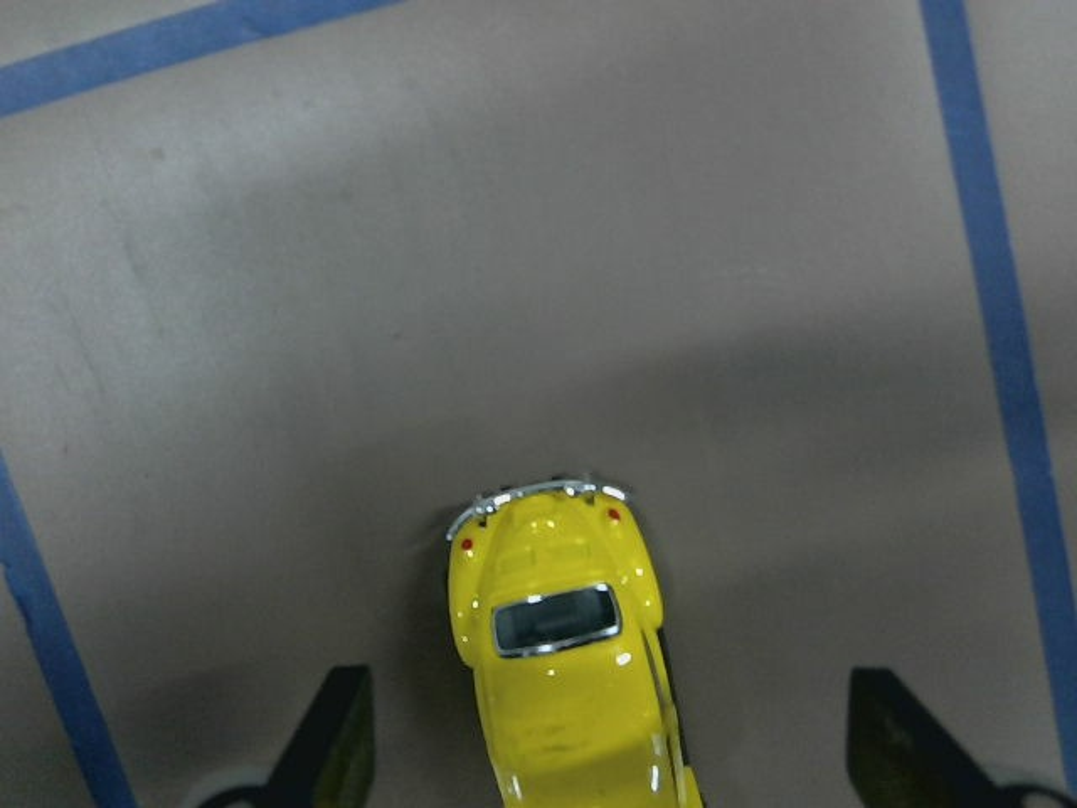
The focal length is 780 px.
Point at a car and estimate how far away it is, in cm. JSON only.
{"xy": [556, 598], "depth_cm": 16.1}
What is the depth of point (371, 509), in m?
0.190
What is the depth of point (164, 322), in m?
0.182
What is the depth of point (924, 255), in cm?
18.4
